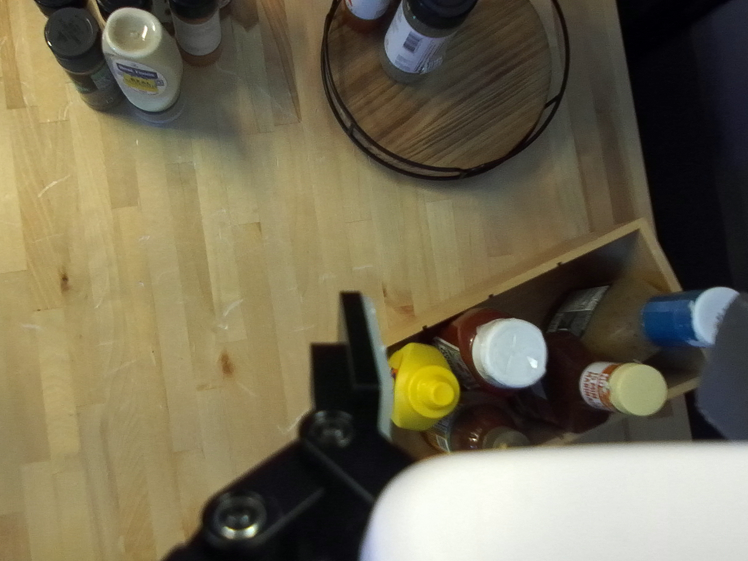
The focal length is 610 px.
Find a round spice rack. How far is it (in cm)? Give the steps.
Pixel: (444, 126)
Edge pixels: (324, 89), (565, 89)
Apparent size = 565 - 324 = 241 px
Actual size ≈ 24.5 cm
Distance from the camera = focal length × actual size / apparent size = 610 × 24.5 / 241 = 62.0 cm
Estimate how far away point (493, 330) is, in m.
0.46
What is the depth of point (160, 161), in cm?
60.1
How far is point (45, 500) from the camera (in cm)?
57.3
